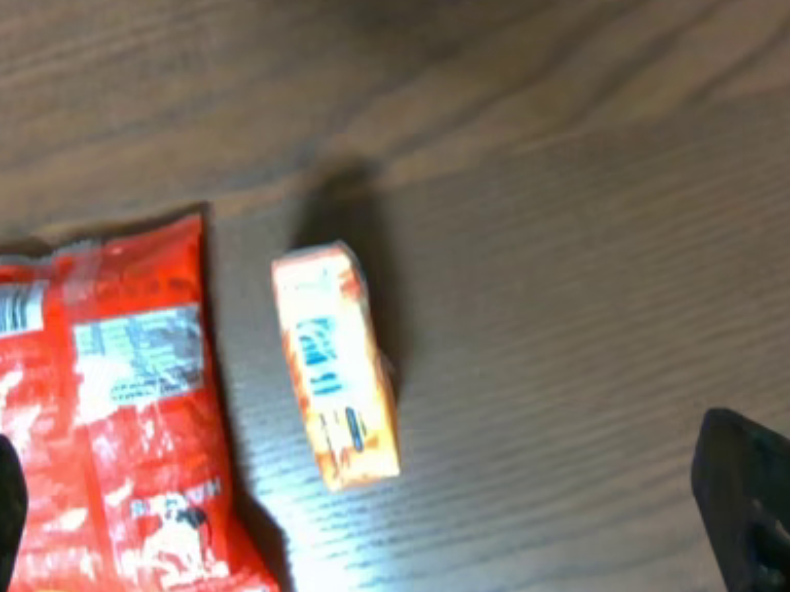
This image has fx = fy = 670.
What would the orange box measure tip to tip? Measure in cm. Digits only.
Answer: 7.7
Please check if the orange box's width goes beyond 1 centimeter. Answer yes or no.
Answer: yes
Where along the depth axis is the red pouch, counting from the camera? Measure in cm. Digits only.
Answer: 23.2
